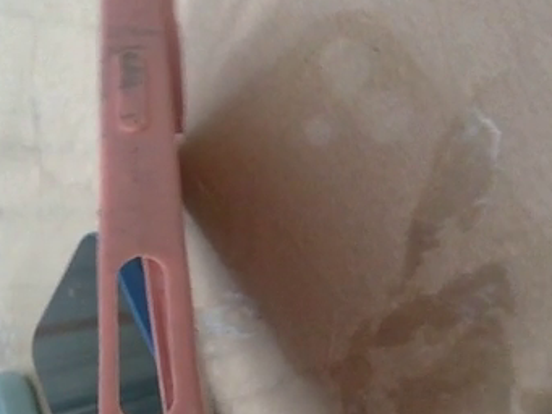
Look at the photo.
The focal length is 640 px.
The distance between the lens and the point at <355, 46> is 135 mm.
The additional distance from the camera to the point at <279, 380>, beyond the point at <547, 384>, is 50 mm.
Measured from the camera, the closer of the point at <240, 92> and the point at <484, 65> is the point at <484, 65>.
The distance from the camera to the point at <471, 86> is 113 mm.
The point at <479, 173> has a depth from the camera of 111 mm.
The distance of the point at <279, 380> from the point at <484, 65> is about 84 mm.
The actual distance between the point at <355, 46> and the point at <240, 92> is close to 38 mm.
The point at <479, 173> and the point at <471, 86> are 16 mm apart.
